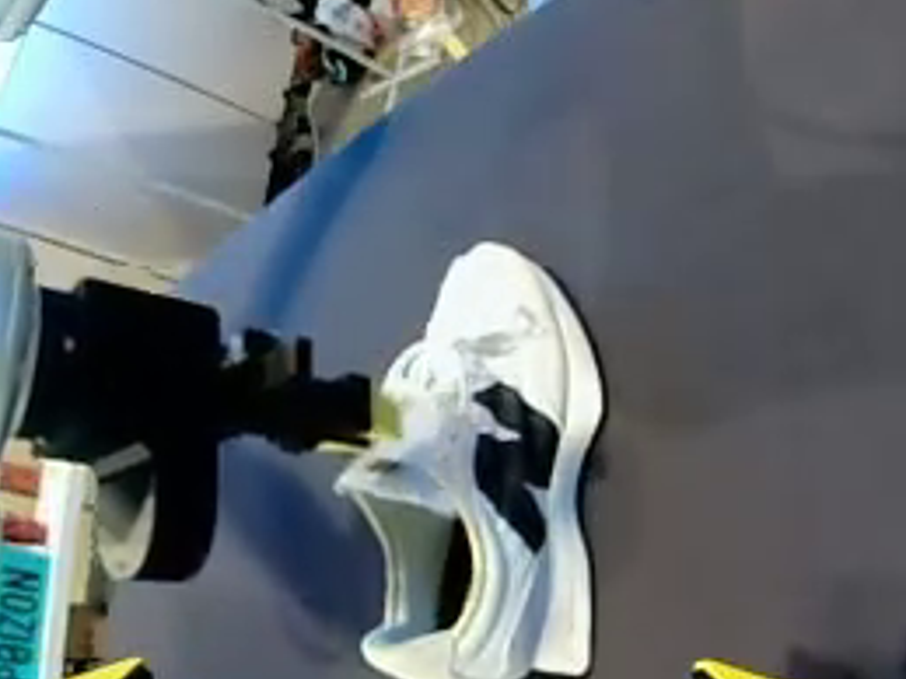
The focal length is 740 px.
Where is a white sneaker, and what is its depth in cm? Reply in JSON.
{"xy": [466, 502], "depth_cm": 38.3}
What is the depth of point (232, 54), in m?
2.708
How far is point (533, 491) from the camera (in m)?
0.405
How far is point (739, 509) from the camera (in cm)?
35.6
